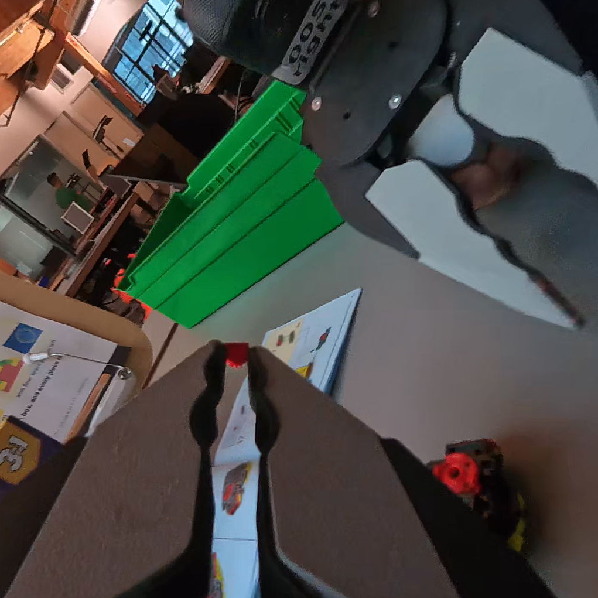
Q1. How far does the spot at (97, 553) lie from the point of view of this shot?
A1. 0.062 m

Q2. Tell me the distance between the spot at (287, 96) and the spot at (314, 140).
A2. 0.380 m

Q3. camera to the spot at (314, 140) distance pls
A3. 0.249 m

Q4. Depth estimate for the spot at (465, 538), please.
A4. 0.073 m

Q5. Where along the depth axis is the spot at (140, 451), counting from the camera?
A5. 0.084 m

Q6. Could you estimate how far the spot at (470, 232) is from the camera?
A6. 0.203 m

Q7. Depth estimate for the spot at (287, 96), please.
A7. 0.597 m

